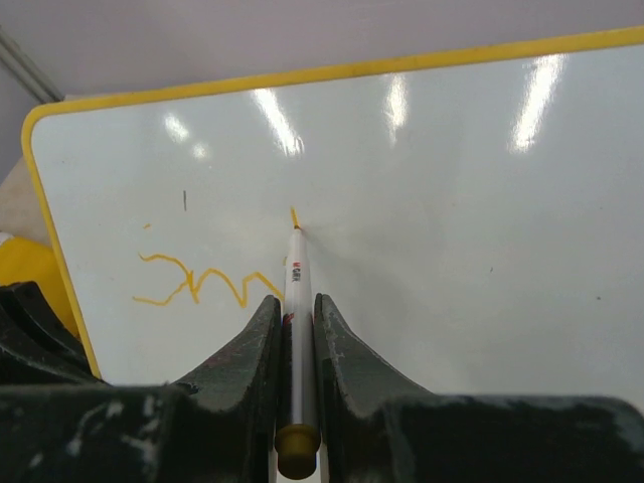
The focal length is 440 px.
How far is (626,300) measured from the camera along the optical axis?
184 mm

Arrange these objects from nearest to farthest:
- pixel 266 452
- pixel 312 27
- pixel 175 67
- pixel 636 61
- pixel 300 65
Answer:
pixel 266 452, pixel 636 61, pixel 312 27, pixel 300 65, pixel 175 67

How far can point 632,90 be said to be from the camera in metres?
0.162

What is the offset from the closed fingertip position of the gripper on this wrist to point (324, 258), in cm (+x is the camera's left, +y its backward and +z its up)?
(-0.8, -6.7, 1.3)

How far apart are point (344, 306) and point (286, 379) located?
0.122 metres

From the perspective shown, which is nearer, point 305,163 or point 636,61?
point 636,61

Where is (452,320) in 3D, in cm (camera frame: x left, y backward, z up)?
(-6.2, -20.8, -3.8)

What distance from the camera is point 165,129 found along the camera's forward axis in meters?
0.220

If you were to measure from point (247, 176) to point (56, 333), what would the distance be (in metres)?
0.206

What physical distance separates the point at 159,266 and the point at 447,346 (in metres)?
0.163

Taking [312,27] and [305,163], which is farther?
[312,27]

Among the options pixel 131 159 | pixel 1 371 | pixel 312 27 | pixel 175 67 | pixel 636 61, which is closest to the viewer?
pixel 636 61

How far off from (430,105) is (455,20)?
383 mm

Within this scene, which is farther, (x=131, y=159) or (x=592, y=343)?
(x=131, y=159)

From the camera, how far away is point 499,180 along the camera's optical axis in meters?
0.183

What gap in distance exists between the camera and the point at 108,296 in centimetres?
26.7

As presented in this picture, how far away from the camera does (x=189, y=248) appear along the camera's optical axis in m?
0.238

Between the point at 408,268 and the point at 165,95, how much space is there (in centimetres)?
14.6

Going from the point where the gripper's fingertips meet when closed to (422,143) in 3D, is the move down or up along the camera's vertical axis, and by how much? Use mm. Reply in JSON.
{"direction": "up", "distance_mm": 63}

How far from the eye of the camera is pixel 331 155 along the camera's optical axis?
7.88 inches

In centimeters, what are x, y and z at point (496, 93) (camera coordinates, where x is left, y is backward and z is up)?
(-7.0, -17.4, 5.9)

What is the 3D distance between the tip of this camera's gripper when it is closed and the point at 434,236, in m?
0.079

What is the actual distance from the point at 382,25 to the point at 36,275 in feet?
1.580

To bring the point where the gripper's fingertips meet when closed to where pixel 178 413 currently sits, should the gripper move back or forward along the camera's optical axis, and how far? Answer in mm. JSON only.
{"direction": "back", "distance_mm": 112}

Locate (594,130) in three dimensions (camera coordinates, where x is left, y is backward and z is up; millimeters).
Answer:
(-105, -169, 43)

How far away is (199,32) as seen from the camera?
1.929 feet

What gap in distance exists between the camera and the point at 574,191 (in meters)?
0.177
